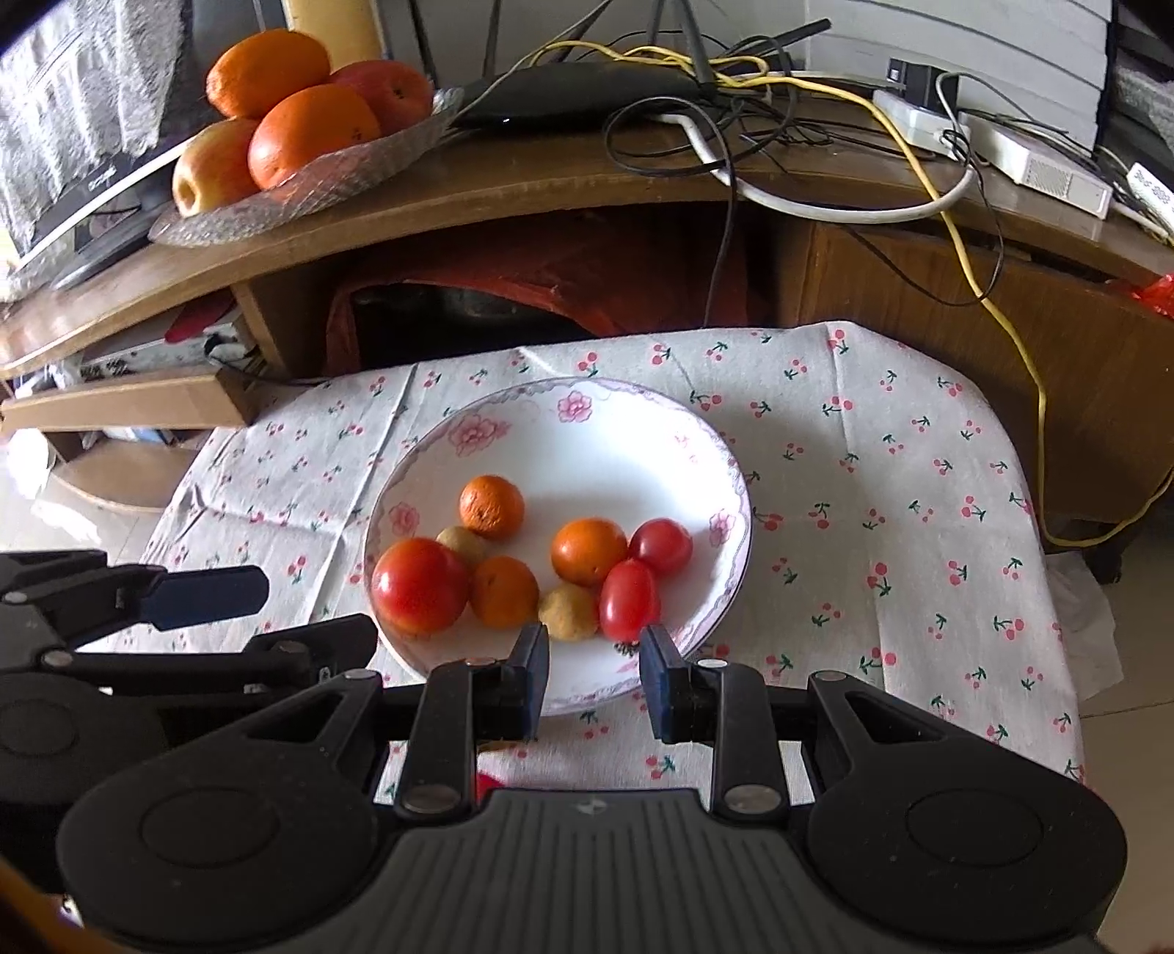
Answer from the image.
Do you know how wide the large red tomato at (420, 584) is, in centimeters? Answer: roughly 4.3 centimeters
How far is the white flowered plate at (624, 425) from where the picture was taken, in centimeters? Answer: roughly 29.5 centimeters
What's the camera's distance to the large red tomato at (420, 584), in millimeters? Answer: roughly 217 millimeters
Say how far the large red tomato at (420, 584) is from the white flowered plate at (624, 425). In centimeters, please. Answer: roughly 14.1 centimeters
